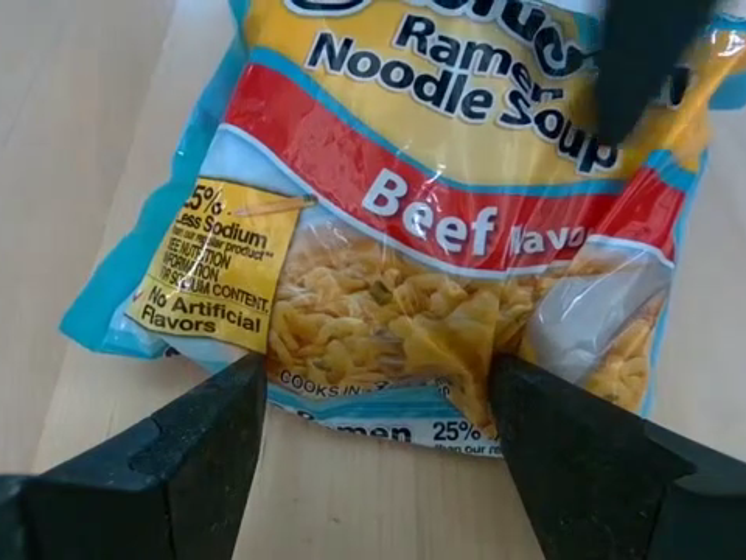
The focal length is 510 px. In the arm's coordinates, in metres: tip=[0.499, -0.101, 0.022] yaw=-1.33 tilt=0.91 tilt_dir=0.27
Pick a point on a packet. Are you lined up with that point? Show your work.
Packet: at (398, 227)
Spot straight below the gripper: (376, 372)
Offset right in the image ~ 0.005 m
Offset up in the image ~ 0.023 m
Image right, in the arm's axes = (cos(yaw), sin(yaw)) = (cos(-1.33), sin(-1.33)) = (0.238, -0.971)
Image up, in the arm's axes = (-sin(yaw), cos(yaw)) = (0.971, 0.238)
Move = offset right * image right + offset up * image up = 0.005 * (0.238, -0.971) + 0.023 * (0.971, 0.238) = (0.024, 0.001) m
New position = tip + move = (0.499, -0.101) + (0.024, 0.001) = (0.523, -0.100) m
Distance to move = sqrt(0.024**2 + 0.001**2) = 0.024 m
Lined up (within 0.02 m)? 0.024 >= 0.02, so no
